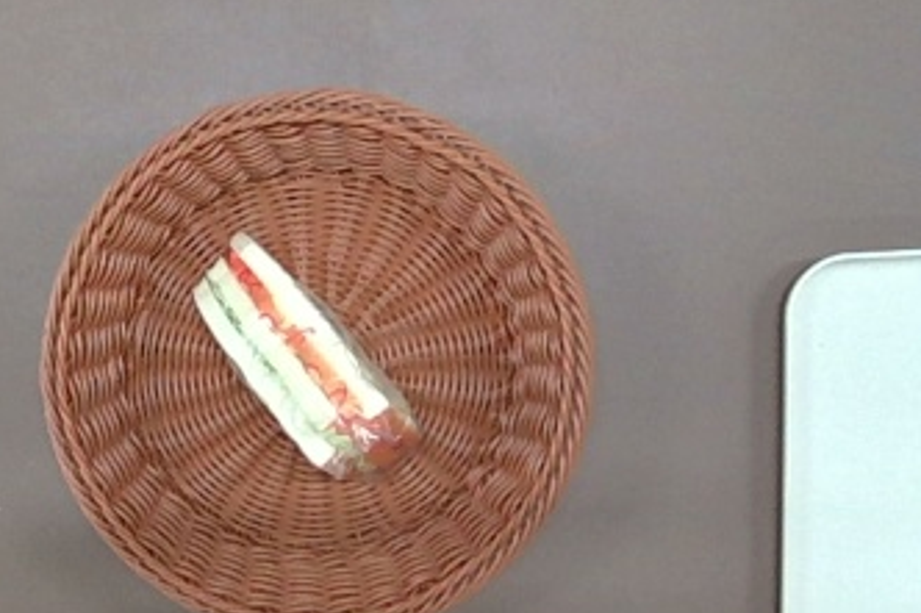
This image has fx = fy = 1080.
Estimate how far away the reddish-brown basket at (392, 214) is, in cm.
57.5
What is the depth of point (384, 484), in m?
0.62
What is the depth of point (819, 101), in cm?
59.7
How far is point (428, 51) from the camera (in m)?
0.60
